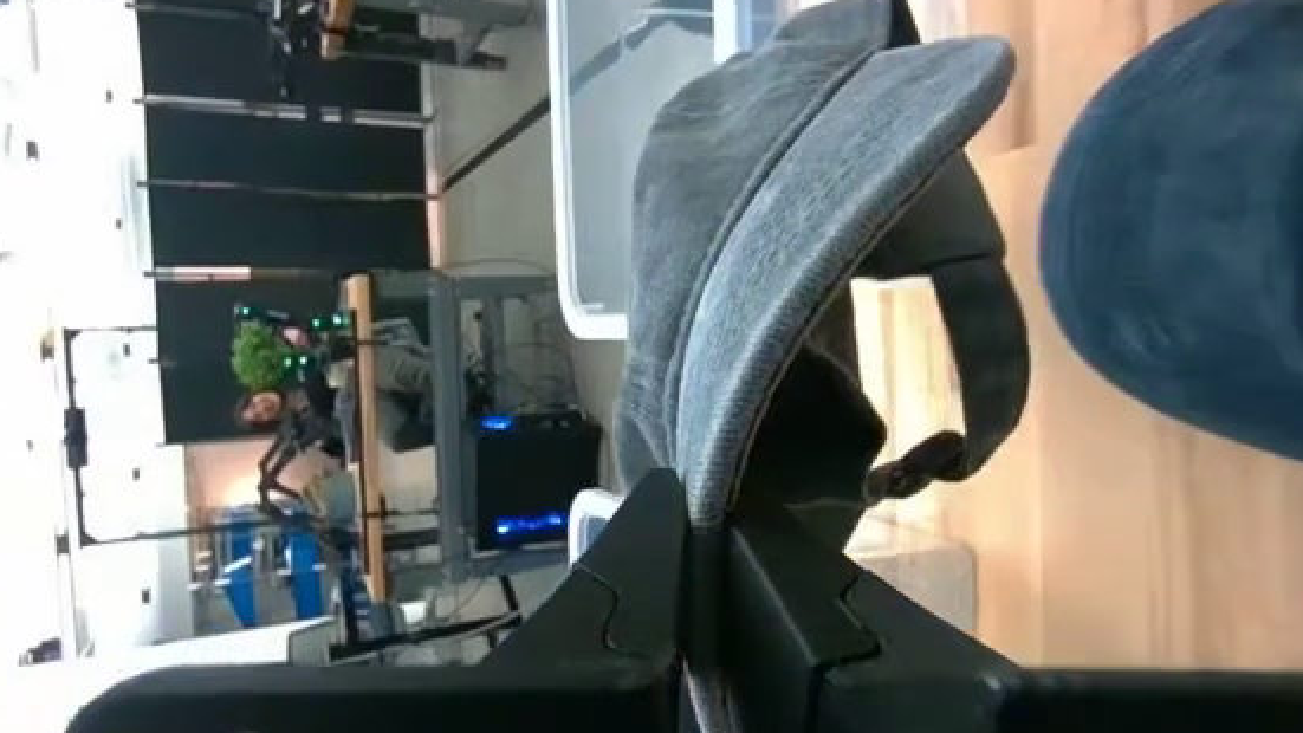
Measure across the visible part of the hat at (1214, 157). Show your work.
Physical size ≈ 14.1 cm
Endpoints: (1214, 8), (1214, 431)
Size in the image = 431 − 8 = 423 px
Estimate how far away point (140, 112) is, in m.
4.186
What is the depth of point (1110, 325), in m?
0.273
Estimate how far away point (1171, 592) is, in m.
0.289
